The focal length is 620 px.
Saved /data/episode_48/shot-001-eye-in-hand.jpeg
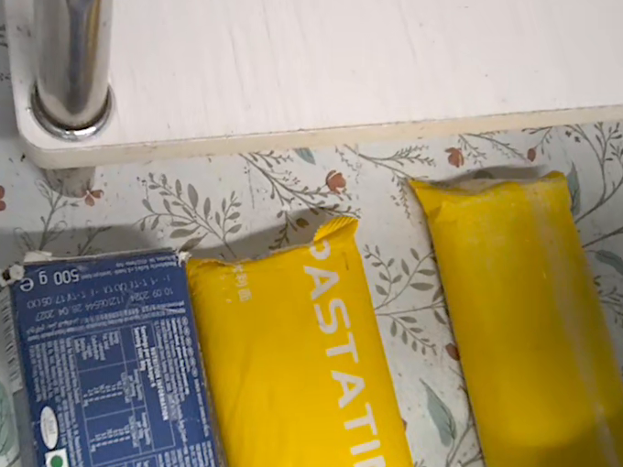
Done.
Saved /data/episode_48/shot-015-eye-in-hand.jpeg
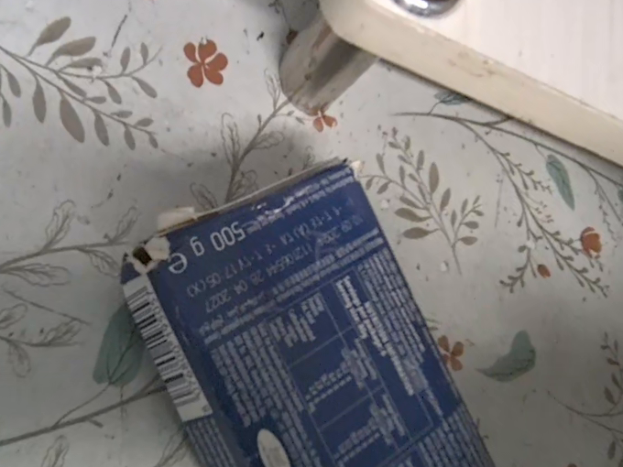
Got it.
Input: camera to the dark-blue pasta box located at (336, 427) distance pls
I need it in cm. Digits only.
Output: 16.3
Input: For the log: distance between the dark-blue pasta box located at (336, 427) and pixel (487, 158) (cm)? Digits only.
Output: 13.8
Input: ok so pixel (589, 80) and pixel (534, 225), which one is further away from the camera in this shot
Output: pixel (534, 225)
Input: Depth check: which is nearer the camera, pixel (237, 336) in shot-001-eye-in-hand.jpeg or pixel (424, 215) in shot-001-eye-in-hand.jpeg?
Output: pixel (237, 336) in shot-001-eye-in-hand.jpeg
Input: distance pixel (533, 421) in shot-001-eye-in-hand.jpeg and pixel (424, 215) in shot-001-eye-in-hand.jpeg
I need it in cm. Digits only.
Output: 11.0
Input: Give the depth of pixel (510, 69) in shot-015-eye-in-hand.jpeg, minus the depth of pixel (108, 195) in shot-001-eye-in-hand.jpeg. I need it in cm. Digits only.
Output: -10.3
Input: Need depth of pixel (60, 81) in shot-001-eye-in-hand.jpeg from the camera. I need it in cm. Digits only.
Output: 19.5
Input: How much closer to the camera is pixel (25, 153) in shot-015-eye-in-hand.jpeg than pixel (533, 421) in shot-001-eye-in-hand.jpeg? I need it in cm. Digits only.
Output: 13.3
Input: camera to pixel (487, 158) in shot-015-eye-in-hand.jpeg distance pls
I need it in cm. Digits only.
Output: 26.1
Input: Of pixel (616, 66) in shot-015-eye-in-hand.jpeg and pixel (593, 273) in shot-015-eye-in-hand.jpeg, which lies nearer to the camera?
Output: pixel (616, 66) in shot-015-eye-in-hand.jpeg
